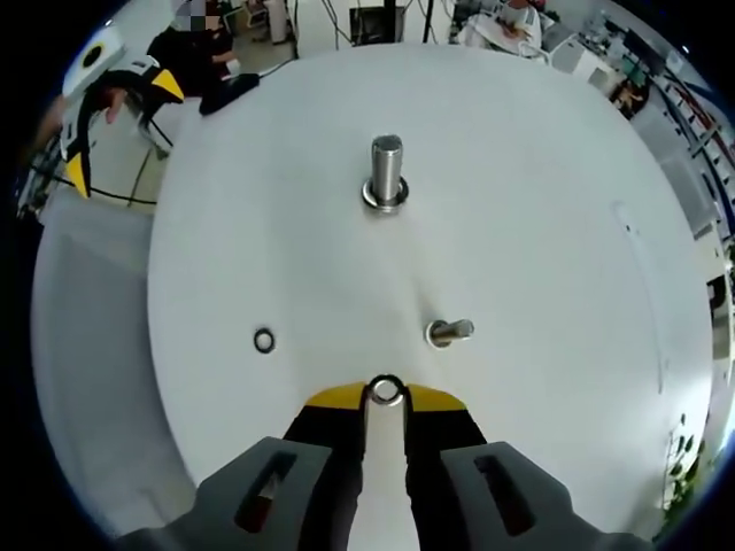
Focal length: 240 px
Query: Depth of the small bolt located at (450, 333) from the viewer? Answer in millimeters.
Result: 129
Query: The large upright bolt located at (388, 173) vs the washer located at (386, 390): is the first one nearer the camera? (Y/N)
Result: N
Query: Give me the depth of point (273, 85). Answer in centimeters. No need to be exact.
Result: 26
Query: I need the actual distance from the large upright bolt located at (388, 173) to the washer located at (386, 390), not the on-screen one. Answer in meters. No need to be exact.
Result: 0.13
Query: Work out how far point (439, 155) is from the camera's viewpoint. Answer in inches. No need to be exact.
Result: 8
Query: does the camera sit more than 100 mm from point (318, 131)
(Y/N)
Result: Y
